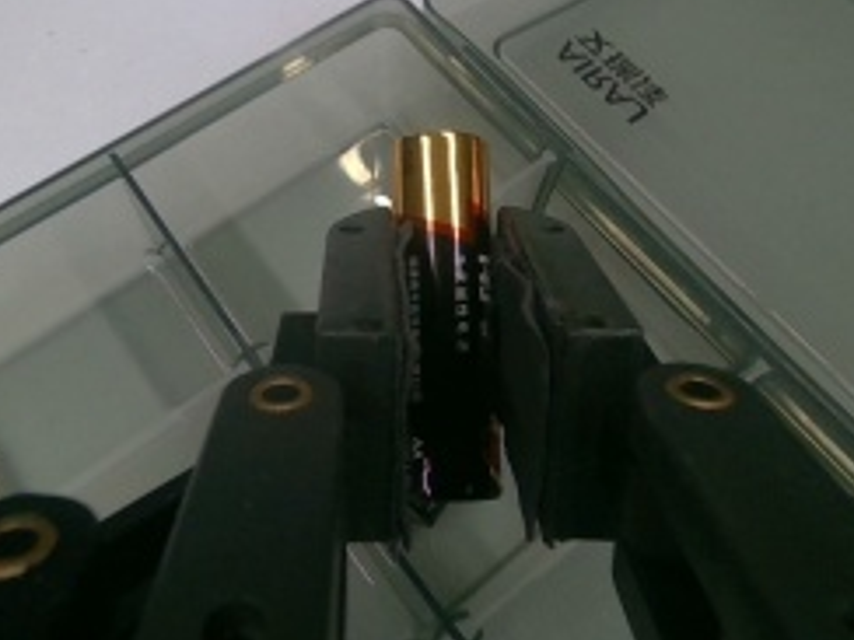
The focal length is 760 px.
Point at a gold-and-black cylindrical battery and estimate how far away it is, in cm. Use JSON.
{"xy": [439, 197], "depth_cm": 9.5}
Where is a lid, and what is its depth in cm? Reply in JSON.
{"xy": [792, 92], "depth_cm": 19.2}
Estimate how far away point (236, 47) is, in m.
0.200
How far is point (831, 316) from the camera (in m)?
0.165
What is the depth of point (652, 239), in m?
0.127
